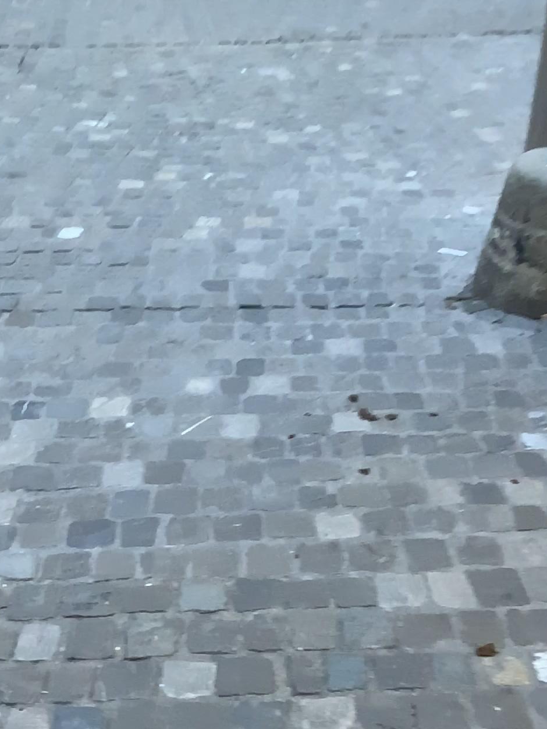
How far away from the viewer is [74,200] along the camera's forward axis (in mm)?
3528

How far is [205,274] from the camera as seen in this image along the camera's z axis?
3.00m

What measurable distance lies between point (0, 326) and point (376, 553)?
140 centimetres

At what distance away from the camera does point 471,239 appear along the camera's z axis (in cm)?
324

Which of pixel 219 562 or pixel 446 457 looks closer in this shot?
pixel 219 562

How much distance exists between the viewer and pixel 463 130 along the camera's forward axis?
4.22 metres

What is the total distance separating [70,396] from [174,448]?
366 millimetres

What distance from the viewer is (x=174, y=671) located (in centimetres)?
158

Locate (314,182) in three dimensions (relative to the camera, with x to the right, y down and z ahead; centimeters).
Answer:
(16, -71, 368)

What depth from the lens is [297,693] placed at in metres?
1.53

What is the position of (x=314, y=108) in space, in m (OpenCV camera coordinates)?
(0.20, -1.22, 4.50)

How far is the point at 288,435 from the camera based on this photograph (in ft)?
7.27

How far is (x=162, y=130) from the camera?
4227 mm

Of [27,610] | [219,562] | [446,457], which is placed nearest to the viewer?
[27,610]

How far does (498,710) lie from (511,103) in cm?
361

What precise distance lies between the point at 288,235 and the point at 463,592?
5.84 feet

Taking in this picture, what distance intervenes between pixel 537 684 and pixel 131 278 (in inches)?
73.4

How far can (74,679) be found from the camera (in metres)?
1.56

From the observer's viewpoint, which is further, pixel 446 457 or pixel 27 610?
pixel 446 457

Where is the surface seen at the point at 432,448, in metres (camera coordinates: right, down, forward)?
(0.37, 0.20, 2.16)

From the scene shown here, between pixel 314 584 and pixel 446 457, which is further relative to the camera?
pixel 446 457

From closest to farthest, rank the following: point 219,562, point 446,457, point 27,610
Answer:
point 27,610, point 219,562, point 446,457

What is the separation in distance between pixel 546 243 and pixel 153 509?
1.46 metres
